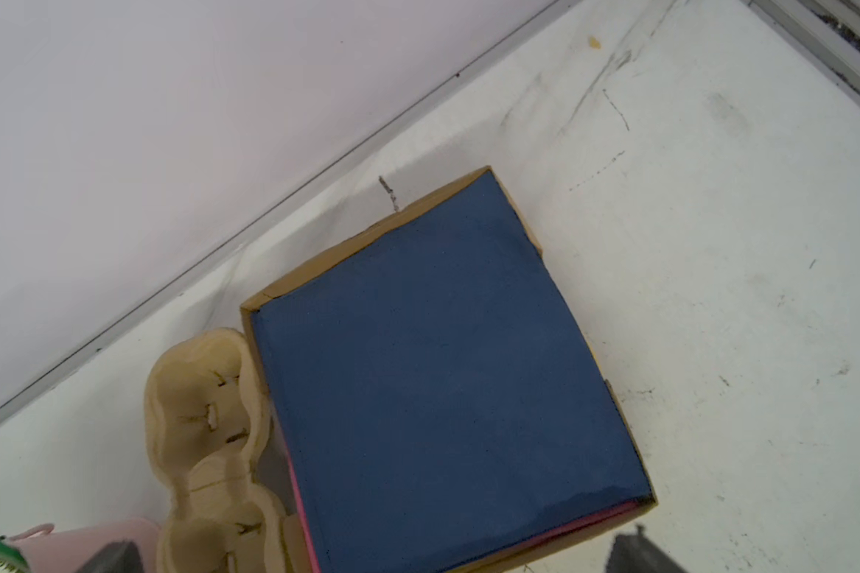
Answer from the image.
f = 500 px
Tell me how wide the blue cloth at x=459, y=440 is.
20.5 cm.
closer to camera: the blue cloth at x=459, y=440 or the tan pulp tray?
The blue cloth.
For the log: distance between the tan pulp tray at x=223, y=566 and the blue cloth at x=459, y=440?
20.7 cm.
